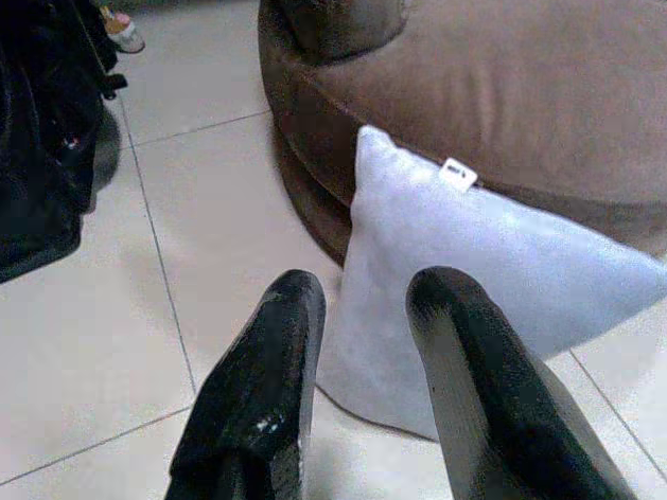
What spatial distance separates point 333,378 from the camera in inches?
21.66

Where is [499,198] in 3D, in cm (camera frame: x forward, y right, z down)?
(36.6, 14.2, -4.4)

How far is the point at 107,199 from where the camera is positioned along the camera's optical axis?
833mm

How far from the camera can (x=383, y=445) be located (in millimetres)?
606

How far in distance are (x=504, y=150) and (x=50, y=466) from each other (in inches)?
27.77

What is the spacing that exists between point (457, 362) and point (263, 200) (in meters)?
0.792

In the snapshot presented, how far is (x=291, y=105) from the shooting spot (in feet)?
1.824

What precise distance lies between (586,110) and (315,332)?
0.438 meters

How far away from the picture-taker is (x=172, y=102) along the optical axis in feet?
3.176

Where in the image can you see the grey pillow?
(483,273)

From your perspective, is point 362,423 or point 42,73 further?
point 42,73

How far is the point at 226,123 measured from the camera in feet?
3.080

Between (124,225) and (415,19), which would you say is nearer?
(415,19)

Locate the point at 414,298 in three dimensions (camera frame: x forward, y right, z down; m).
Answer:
(0.098, 0.018, 0.011)

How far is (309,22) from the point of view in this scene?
451 mm

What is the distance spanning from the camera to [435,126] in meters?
0.427

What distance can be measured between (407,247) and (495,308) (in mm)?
287

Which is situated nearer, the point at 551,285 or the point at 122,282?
the point at 551,285
